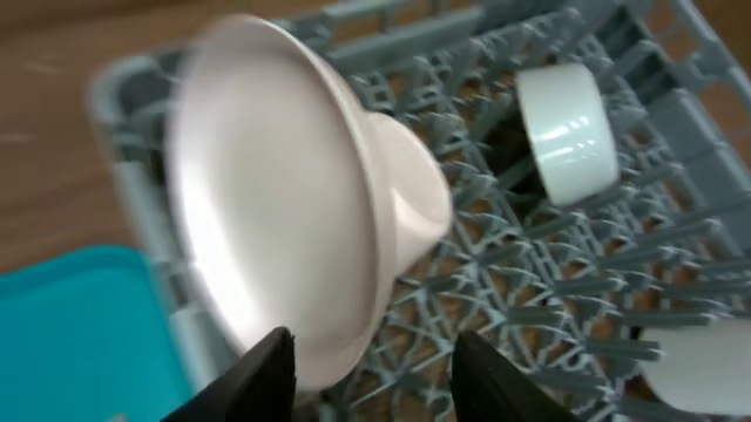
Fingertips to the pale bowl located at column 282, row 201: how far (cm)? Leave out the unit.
11.8

